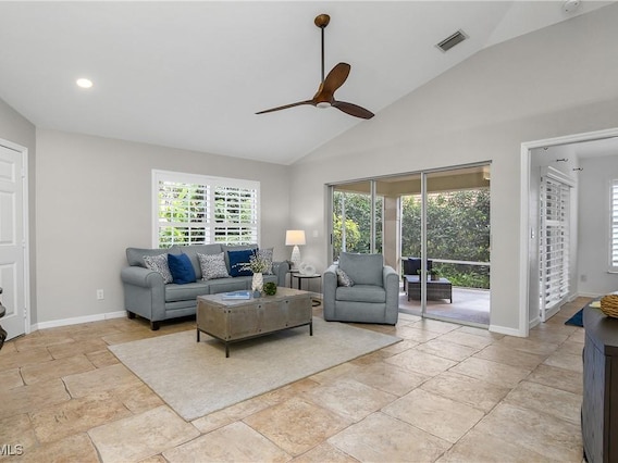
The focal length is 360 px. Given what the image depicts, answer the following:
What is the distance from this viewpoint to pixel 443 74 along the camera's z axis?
194 inches

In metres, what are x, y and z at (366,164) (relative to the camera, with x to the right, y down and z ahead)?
(0.93, -1.10, 5.91)

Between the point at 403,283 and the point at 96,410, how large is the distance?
4.45 metres

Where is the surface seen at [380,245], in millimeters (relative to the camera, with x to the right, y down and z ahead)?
(1174, 226, 5959)

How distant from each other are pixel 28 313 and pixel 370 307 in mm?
4278

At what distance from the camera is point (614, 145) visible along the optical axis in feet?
19.2

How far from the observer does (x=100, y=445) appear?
6.78 ft

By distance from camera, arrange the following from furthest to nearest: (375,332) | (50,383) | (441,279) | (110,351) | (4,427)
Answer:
(441,279)
(375,332)
(110,351)
(50,383)
(4,427)

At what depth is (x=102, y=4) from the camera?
113 inches

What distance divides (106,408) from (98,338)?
1894 millimetres

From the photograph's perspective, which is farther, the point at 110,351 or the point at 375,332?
the point at 375,332

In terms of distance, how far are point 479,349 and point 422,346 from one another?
0.58 metres

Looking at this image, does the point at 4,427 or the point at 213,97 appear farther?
the point at 213,97

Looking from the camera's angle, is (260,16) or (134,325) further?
(134,325)

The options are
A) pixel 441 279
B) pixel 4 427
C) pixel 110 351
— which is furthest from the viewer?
pixel 441 279

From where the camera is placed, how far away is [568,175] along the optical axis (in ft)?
19.8

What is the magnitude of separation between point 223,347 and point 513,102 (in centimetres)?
442

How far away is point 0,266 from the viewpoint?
3.77 metres

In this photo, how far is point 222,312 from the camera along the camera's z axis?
3561 millimetres

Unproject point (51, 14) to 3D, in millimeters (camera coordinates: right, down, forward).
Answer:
(-2130, -1795, 2867)

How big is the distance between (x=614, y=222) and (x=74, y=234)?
8.78 m

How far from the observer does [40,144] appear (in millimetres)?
4443

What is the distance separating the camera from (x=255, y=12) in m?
3.27
